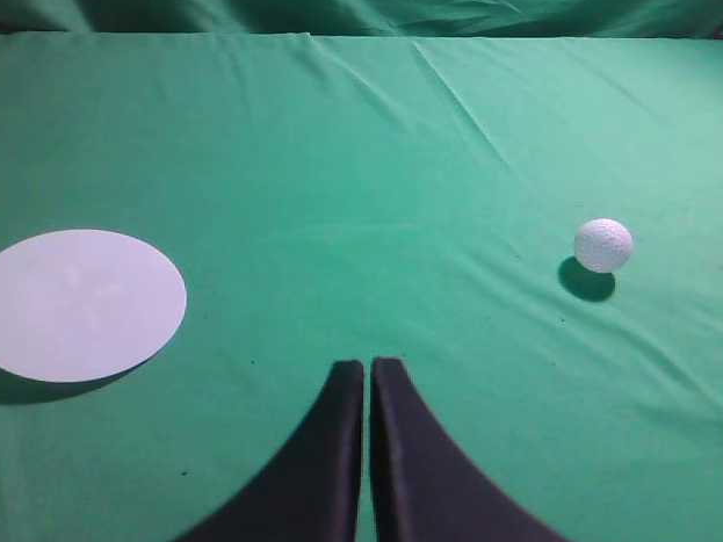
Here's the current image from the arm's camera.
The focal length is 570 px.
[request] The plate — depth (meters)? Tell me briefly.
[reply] Looks like 0.337 m.
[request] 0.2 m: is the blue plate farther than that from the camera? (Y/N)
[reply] I can't see the blue plate here.
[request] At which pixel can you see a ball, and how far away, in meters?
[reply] 604,245, 0.401 m
